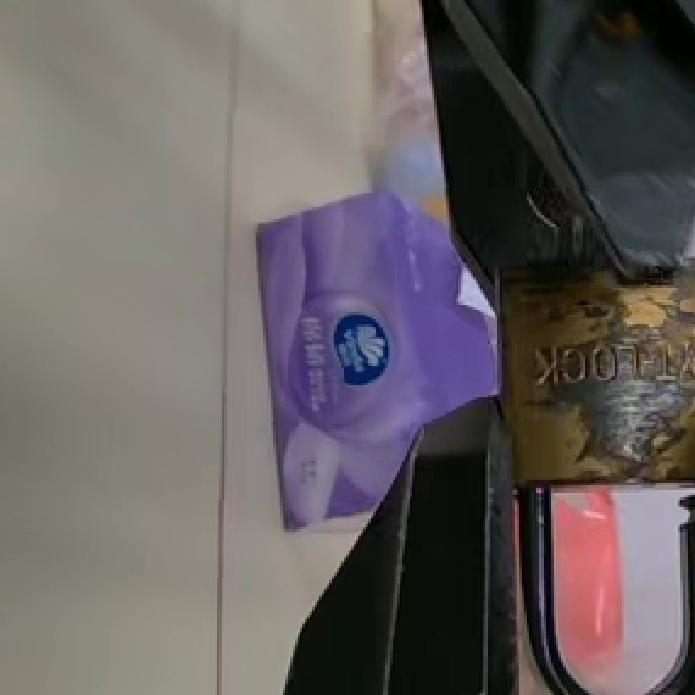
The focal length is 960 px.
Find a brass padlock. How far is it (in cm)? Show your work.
Location: (620, 388)
Edge pixels: (614, 274), (622, 484)
Size in the image = sqrt((622 - 614)^2 + (484 - 274)^2) = 210 px
Physical size ≈ 2.1 cm
Distance = focal length * physical size / size in the image = 960 * 2.1 / 210 = 9.6 cm
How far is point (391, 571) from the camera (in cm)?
7.0
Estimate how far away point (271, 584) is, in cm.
33.8
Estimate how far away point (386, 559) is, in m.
0.071
